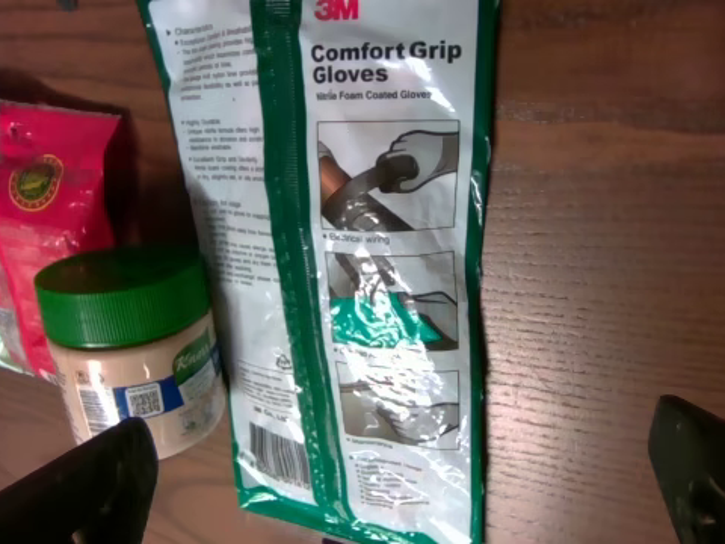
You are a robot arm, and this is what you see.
the red snack pouch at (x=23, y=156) in-plane gripper correction - Left: 17 centimeters, up: 2 centimeters.
end effector lateral offset to the jar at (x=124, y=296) - Left: 10 centimeters.
forward distance from the gripper tips along the gripper's pointing direction to the red snack pouch - 16 centimeters.
the jar forward separation from the jaw tips along the gripper's pointing direction - 9 centimeters.
